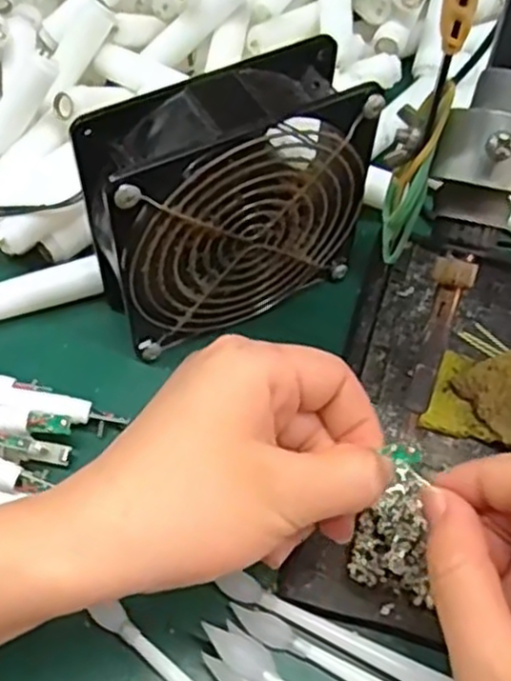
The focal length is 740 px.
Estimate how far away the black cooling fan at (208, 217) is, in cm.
33.1
